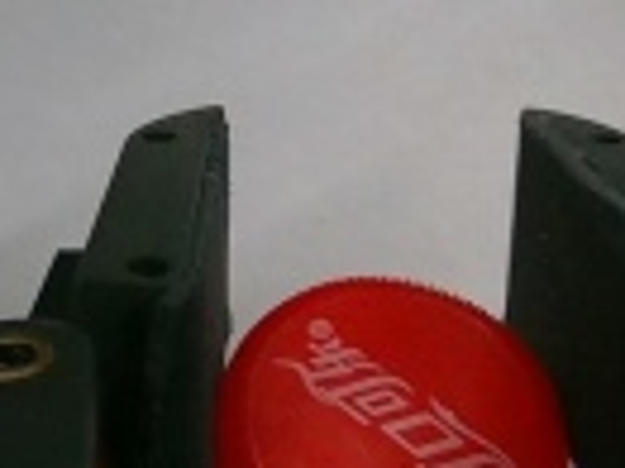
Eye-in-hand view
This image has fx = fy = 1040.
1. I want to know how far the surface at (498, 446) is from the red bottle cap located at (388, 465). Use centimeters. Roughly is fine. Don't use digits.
one centimetre
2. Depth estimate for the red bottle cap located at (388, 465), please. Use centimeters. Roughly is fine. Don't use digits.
nine centimetres
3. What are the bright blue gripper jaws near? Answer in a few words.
The jaws are dark, not bright blue; they're near a red cap.
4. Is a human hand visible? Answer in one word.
No
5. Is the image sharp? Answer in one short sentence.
No, the image is blurry and low in resolution.
